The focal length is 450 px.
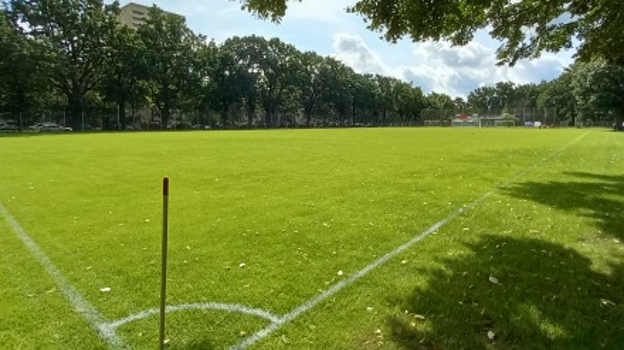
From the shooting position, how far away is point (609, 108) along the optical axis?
62.3m

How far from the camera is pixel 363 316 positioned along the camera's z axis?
423cm

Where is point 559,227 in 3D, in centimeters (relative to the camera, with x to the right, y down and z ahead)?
(401, 84, 739)

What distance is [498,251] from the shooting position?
615 centimetres

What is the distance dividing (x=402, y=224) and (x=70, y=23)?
63.0 meters

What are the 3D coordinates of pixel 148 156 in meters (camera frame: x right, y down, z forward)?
(-6.88, -0.79, 18.93)

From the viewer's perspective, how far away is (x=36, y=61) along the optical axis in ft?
168

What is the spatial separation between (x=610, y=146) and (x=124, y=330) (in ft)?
98.1

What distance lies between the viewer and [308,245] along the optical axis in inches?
250

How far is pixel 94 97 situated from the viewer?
69792mm

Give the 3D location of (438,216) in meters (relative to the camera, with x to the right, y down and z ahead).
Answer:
(2.27, 0.73, 8.13)

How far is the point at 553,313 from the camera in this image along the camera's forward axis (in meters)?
4.25

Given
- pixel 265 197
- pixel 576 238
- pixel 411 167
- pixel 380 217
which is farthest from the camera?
pixel 411 167

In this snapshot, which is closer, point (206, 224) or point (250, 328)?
point (250, 328)

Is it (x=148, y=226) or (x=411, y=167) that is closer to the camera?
(x=148, y=226)

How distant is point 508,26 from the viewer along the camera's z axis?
1278 centimetres

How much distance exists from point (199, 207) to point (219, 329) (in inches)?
200

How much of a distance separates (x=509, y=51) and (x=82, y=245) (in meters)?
14.2

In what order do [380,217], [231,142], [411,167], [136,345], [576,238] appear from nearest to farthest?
[136,345] < [576,238] < [380,217] < [411,167] < [231,142]

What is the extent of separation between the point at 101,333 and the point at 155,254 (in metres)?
2.19

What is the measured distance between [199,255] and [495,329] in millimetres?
3652

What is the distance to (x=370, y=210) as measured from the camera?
28.2 feet

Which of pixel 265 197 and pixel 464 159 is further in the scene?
pixel 464 159
